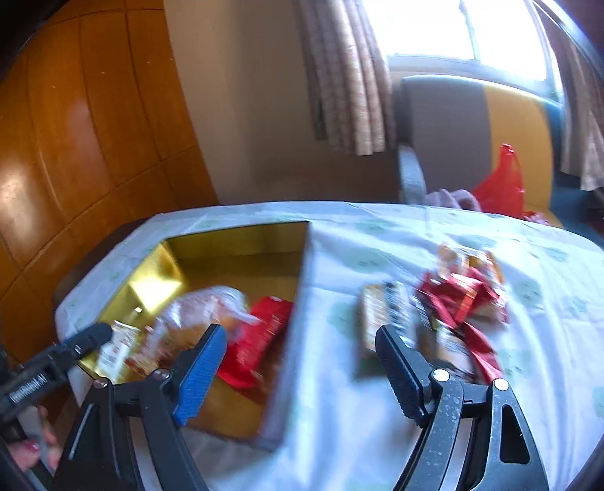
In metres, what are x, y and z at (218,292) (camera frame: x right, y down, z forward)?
(-0.079, 0.028, 0.212)

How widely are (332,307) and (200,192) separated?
1740mm

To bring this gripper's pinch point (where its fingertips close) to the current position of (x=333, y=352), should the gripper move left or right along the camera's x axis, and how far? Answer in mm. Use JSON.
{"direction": "right", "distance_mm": 31}

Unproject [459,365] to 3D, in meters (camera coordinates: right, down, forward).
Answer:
(0.125, 0.080, 0.136)

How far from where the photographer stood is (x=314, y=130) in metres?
1.160

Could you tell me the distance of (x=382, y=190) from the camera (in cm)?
124.6

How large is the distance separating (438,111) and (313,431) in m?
1.088

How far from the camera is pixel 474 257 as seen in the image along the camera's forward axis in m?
0.219

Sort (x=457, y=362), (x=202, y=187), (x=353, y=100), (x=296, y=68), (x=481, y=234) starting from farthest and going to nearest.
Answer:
(x=202, y=187)
(x=296, y=68)
(x=353, y=100)
(x=481, y=234)
(x=457, y=362)

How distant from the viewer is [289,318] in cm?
23.2

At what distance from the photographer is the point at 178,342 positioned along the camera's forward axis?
0.186 metres

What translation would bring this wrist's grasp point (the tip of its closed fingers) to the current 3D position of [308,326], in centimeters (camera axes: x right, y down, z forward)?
(0.9, 3.0, 10.9)

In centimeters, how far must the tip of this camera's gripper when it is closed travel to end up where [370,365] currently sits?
10.3

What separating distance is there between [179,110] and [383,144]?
1.467 metres

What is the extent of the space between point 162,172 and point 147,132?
0.319 meters

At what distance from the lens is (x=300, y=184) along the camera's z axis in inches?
57.26

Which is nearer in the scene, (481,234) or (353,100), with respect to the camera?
(481,234)

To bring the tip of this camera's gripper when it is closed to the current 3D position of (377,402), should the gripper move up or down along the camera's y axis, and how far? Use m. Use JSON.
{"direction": "down", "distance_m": 0.078}

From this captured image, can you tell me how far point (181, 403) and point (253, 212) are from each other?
47.4 cm

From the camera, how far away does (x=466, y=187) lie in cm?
77.1

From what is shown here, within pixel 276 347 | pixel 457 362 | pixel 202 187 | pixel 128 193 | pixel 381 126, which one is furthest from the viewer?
pixel 202 187

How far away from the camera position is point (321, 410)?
0.164 m

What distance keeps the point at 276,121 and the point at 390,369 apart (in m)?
1.479

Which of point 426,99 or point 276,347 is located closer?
point 276,347

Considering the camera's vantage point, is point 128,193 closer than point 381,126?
No

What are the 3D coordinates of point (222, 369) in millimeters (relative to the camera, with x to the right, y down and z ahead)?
(-73, 100, 194)

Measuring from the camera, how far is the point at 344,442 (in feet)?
0.449
